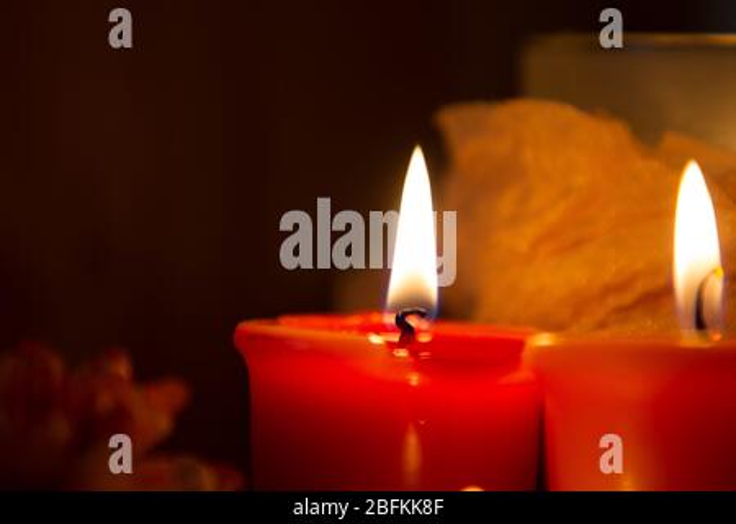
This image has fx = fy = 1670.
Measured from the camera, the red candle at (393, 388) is 282 mm away.
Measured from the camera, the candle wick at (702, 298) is 282 mm away.
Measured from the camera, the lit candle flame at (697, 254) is 287 mm away.
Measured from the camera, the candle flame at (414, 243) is 297 mm away.
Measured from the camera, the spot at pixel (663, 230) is 334 mm away.
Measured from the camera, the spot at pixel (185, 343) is 373 mm away.
